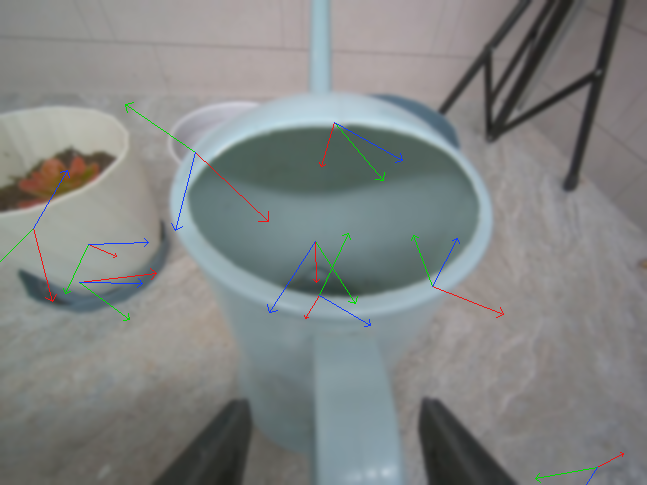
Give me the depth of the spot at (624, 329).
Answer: Roughly 28.6 cm.
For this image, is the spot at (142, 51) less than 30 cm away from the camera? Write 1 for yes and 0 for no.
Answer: 0
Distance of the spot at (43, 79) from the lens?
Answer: Estimated at 57.0 cm.
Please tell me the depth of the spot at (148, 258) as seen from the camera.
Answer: The depth is 28.9 cm.
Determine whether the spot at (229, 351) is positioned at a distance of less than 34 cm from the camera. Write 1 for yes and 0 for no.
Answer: 1
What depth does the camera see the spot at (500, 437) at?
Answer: It's about 22.2 cm away.
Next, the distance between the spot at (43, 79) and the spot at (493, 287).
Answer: About 86.3 cm apart.
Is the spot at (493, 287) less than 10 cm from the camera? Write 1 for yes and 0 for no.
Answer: 0
